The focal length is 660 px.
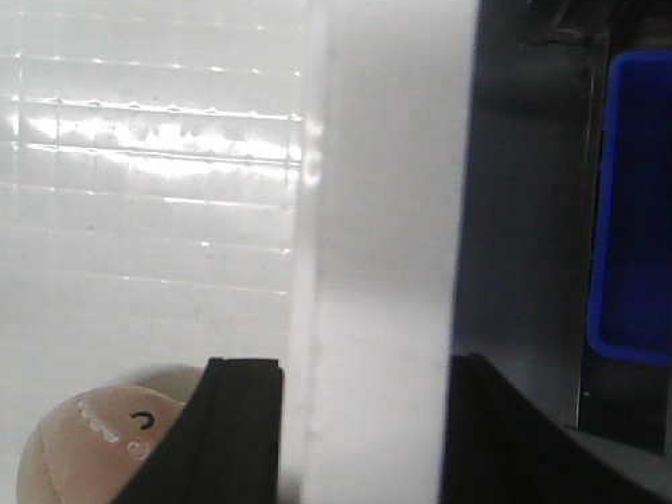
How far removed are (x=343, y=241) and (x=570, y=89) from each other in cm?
115.5

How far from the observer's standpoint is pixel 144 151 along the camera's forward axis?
30.1 centimetres

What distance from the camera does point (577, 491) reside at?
2.97 inches

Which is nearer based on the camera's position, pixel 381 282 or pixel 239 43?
pixel 381 282

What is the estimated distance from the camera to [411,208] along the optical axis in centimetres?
7.6

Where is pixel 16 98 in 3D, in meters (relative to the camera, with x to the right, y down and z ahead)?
(-0.143, -0.069, 0.302)

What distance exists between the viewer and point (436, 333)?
0.251 ft

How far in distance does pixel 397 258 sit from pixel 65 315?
25.9cm

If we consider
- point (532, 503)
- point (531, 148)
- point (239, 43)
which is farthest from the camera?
point (531, 148)

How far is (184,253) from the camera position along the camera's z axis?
30.1 cm

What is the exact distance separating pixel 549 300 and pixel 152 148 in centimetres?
91.4

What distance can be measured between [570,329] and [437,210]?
3.525 feet

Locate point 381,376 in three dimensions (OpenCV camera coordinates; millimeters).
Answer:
(5, 14, 77)

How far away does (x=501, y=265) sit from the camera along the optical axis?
3.697ft

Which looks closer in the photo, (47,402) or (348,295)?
(348,295)

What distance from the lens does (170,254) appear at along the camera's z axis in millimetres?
302

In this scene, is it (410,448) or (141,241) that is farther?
(141,241)

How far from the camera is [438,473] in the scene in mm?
76

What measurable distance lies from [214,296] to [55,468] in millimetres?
97

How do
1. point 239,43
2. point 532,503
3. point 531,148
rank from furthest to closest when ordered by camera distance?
point 531,148, point 239,43, point 532,503

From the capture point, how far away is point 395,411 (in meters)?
0.076

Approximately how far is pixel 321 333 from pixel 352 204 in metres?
0.015

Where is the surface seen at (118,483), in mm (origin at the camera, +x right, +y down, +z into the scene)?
(-89, 95, 284)
